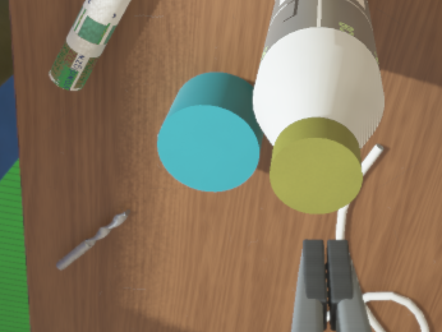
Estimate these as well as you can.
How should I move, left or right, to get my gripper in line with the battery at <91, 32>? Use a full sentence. To grasp the battery at <91, 32>, the jaws have to slide left.
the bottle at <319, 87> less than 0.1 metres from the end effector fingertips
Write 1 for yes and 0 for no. 1
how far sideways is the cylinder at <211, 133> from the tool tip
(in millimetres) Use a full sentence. The left-right offset of the cylinder at <211, 133> with respect to the end effector is 54 millimetres left.
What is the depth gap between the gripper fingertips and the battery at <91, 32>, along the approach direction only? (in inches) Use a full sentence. Looking down the gripper's axis, the fingertips are behind the battery at <91, 32> by 7 inches.
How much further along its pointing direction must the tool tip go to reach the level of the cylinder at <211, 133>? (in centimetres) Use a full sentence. Counting only the direction the gripper points, the cylinder at <211, 133> is ahead of the jaw tips by 16 centimetres.
